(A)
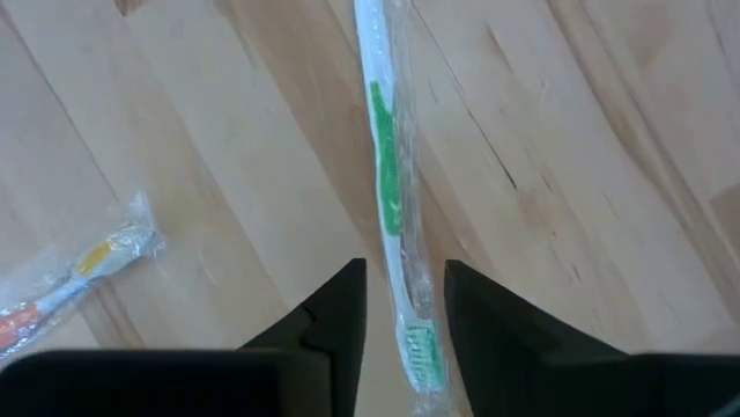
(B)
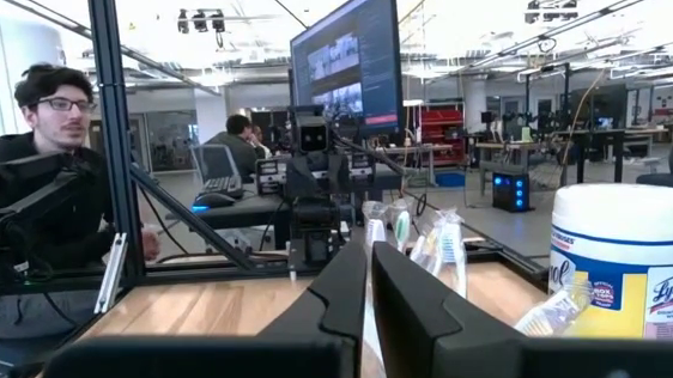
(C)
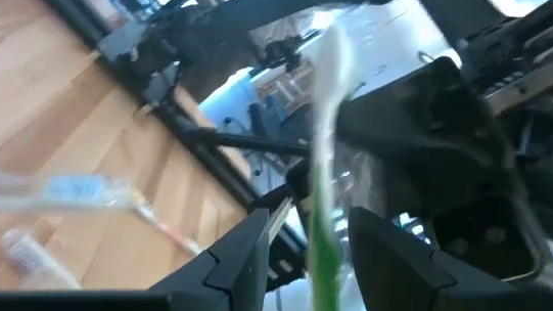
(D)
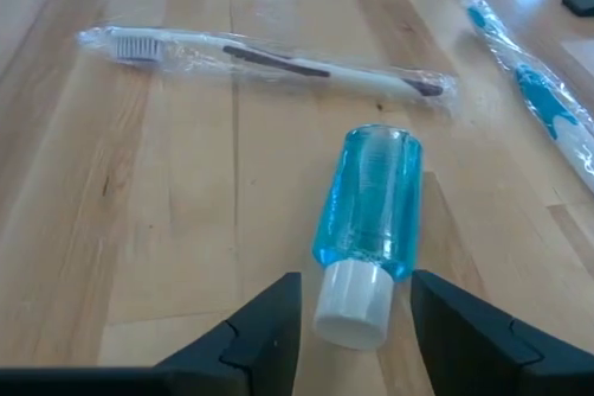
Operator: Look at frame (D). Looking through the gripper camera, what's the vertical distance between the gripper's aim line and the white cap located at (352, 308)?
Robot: 8 millimeters down.
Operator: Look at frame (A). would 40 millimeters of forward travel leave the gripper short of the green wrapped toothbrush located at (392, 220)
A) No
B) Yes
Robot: B)
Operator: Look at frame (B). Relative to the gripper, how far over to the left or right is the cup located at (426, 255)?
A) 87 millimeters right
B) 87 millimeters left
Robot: A)
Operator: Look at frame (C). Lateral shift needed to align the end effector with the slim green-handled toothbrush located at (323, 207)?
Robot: 3 millimeters right.
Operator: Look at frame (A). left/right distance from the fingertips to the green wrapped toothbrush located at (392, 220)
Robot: 1 millimeter left.
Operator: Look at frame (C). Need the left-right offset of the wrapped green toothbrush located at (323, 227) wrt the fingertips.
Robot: 3 millimeters right.
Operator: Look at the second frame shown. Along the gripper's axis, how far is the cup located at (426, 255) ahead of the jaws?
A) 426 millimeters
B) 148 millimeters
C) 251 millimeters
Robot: C)
